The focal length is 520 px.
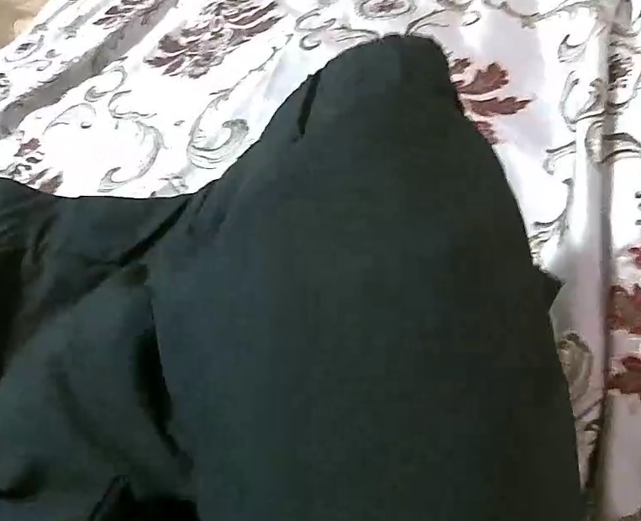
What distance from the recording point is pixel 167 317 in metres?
0.132

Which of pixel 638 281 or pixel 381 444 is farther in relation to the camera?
pixel 638 281

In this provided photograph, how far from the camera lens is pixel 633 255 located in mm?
193

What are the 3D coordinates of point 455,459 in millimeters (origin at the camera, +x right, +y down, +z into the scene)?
(23, 32, 79)

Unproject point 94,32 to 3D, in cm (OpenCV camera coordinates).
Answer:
(-31.3, -34.1, 64.5)

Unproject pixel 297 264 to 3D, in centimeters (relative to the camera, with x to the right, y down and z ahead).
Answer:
(-0.5, 0.1, 11.6)

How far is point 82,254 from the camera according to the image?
18.9 centimetres

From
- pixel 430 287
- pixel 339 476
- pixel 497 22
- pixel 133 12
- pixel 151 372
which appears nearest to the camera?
pixel 339 476

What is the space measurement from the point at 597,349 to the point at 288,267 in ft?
0.451

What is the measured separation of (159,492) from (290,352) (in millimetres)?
46

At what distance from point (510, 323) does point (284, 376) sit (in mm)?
47

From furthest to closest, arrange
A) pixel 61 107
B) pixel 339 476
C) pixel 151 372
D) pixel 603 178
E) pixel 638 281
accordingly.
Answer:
1. pixel 61 107
2. pixel 603 178
3. pixel 638 281
4. pixel 151 372
5. pixel 339 476

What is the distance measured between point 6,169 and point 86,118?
104 millimetres

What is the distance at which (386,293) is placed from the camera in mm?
105

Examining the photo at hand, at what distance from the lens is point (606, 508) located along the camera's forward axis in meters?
0.145

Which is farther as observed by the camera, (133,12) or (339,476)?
(133,12)

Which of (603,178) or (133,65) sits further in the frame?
(133,65)

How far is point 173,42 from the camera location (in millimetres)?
546

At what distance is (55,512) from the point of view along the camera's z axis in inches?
3.93

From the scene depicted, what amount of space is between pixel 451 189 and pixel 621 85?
20.7 centimetres

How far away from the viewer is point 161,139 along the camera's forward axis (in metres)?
0.435

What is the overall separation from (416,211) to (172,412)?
7.7cm

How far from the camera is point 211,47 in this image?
505 millimetres
